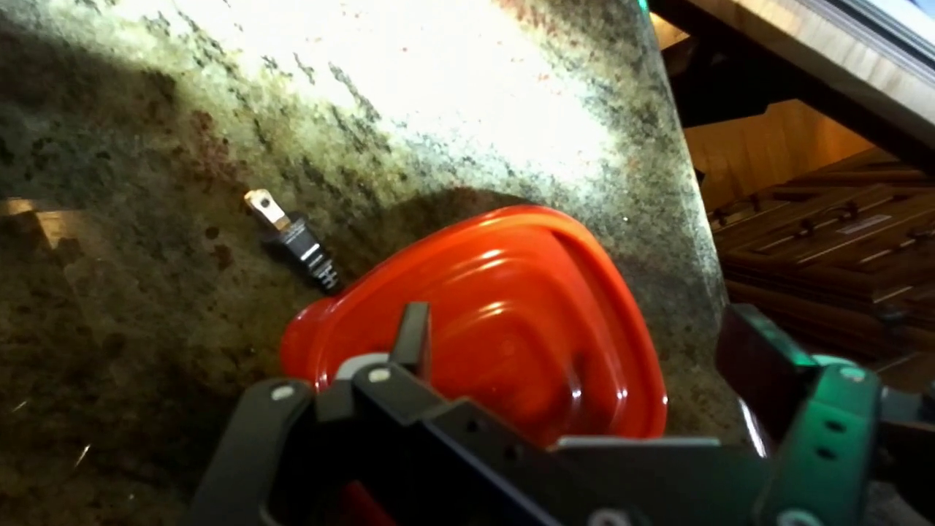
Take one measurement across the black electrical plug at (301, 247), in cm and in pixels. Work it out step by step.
Real span ≈ 5.4 cm
Edge pixels: (247, 193), (341, 287)
Apparent span = √((341 − 247)² + (287 − 193)²) = 133 px
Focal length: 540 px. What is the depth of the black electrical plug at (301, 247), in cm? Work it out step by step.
Distance = focal length × real span / apparent span = 540 × 5.4 / 133 = 21.9 cm
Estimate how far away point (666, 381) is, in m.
0.277
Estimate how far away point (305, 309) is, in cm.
23.3
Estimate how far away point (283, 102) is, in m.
0.230
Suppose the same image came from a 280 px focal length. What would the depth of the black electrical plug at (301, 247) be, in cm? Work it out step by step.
Distance = focal length × real span / apparent span = 280 × 5.4 / 133 = 11.4 cm
